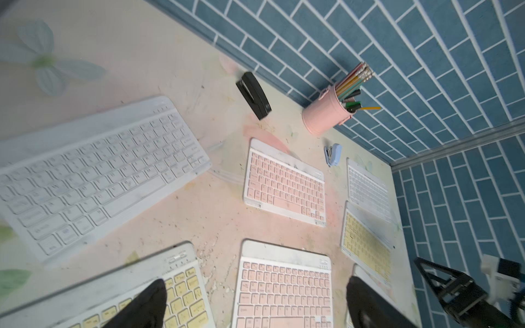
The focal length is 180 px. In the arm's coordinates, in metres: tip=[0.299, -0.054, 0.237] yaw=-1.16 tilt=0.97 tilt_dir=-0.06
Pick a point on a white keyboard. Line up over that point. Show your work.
White keyboard: at (93, 169)
Going straight down, the gripper lands at: (172, 258)
Error right in the picture ≈ -0.117 m
Error up in the picture ≈ 0.110 m
Picture right, in the arm's axes = (cos(yaw), sin(yaw)) = (cos(-1.16), sin(-1.16)) = (0.399, -0.917)
Picture up, in the arm's axes = (-sin(yaw), cos(yaw)) = (0.917, 0.399)
Move = error right · picture right + error up · picture up = -0.117 · (0.399, -0.917) + 0.110 · (0.917, 0.399) = (0.054, 0.151) m
New position = tip + move = (0.299, -0.054) + (0.054, 0.151) = (0.353, 0.097) m
Distance to move = √(0.054² + 0.151²) = 0.160 m
Lined up before moving (within 0.02 m)? 0.160 ≥ 0.02, so no
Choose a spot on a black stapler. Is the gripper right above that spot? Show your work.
Black stapler: at (250, 89)
Going straight down, the gripper lands at: (172, 258)
Error right in the picture ≈ 0.112 m
Error up in the picture ≈ 0.332 m
Picture right, in the arm's axes = (cos(yaw), sin(yaw)) = (cos(-1.16), sin(-1.16)) = (0.399, -0.917)
Picture up, in the arm's axes = (-sin(yaw), cos(yaw)) = (0.917, 0.399)
Move = error right · picture right + error up · picture up = 0.112 · (0.399, -0.917) + 0.332 · (0.917, 0.399) = (0.349, 0.030) m
New position = tip + move = (0.299, -0.054) + (0.349, 0.030) = (0.648, -0.024) m
Distance to move = √(0.349² + 0.030²) = 0.350 m
Lined up (within 0.02 m)? 0.350 ≥ 0.02, so no
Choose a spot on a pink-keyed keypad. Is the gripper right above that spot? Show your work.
Pink-keyed keypad: at (279, 186)
Going straight down, the gripper lands at: (172, 258)
Error right in the picture ≈ 0.206 m
Error up in the picture ≈ 0.136 m
Picture right, in the arm's axes = (cos(yaw), sin(yaw)) = (cos(-1.16), sin(-1.16)) = (0.399, -0.917)
Picture up, in the arm's axes = (-sin(yaw), cos(yaw)) = (0.917, 0.399)
Move = error right · picture right + error up · picture up = 0.206 · (0.399, -0.917) + 0.136 · (0.917, 0.399) = (0.207, -0.135) m
New position = tip + move = (0.299, -0.054) + (0.207, -0.135) = (0.506, -0.189) m
Distance to move = √(0.207² + (-0.135)²) = 0.247 m
Lined up (within 0.02 m)? 0.247 ≥ 0.02, so no
